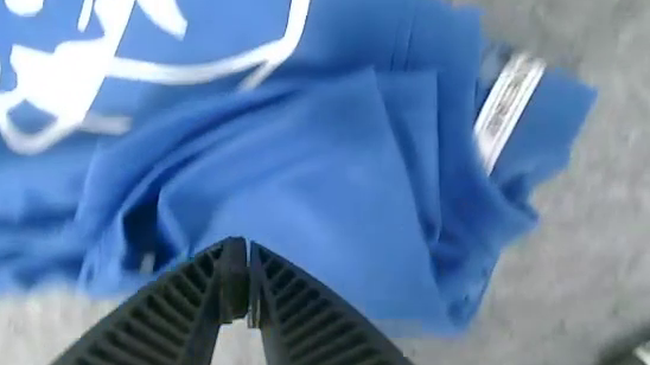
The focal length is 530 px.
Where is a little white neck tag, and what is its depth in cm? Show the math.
Pixel: (508, 101)
Endpoints: (479, 154), (530, 56)
Size in the image = sqrt((530 - 479)^2 + (154 - 56)^2) = 110 px
Physical size ≈ 3.5 cm
Distance from the camera = focal length * physical size / size in the image = 530 * 3.5 / 110 = 16.9 cm
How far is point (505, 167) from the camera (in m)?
0.180
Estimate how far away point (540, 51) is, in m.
0.172
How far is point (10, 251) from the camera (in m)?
0.193
